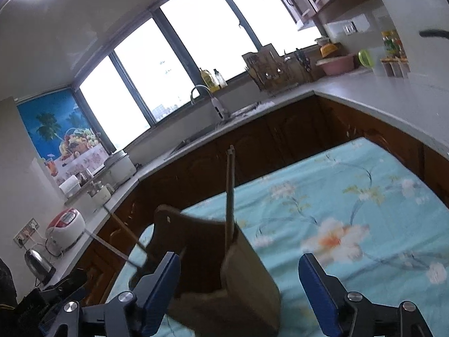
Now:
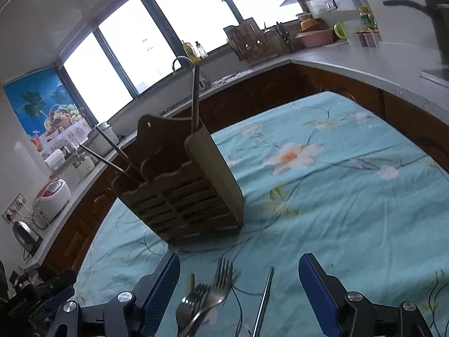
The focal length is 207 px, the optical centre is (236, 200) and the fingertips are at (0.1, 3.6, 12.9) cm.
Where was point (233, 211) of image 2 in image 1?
[271, 322]
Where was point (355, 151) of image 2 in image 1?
[404, 241]
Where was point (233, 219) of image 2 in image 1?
[269, 326]
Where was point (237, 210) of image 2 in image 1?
[273, 316]
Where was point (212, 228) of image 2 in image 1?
[245, 332]
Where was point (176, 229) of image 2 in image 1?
[205, 328]
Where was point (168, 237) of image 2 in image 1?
[195, 330]
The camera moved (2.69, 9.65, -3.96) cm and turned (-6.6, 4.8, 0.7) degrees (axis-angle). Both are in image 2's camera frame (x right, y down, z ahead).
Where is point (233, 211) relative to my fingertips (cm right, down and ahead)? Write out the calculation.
In image 1: (271, 322)
Lens distortion: too large to triangulate
Depth by eye ~ 25.2 cm
Right of the camera = (x - centre x) * depth / focal length = (233 - 236) * 25.2 / 207 = -0.4 cm
Down from the camera = (y - centre y) * depth / focal length = (211 - 200) * 25.2 / 207 = 1.3 cm
From the fingertips = (right, down, depth) - fingertips = (-0.4, 1.3, 25.2) - (0.1, 3.6, 12.9) = (-0.5, -2.3, 12.3) cm
If I closed now, would that point be between the fingertips? no
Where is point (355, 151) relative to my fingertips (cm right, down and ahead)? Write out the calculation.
In image 1: (404, 241)
Lens distortion: too large to triangulate
Depth by eye ~ 25.9 cm
Right of the camera ~ 17.2 cm
Down from the camera ~ -7.1 cm
From the fingertips = (right, down, depth) - fingertips = (17.2, -7.1, 25.9) - (0.1, 3.6, 12.9) = (17.1, -10.7, 13.0) cm
If I closed now, would that point be between the fingertips? no
